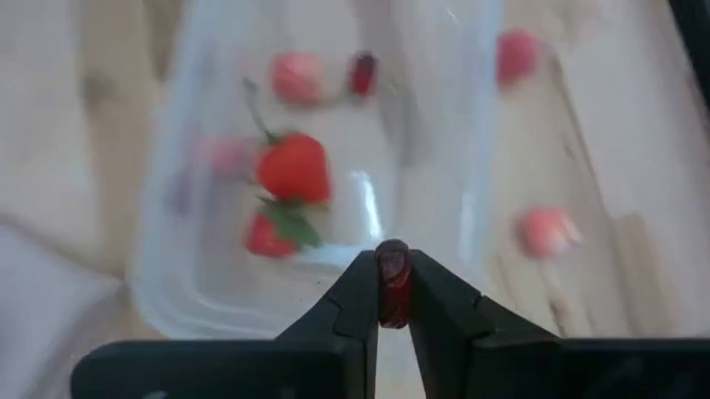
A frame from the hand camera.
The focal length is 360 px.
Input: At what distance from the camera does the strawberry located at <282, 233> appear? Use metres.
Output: Approximately 0.187 metres.
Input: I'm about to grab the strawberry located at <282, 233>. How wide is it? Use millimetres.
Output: Approximately 40 millimetres.
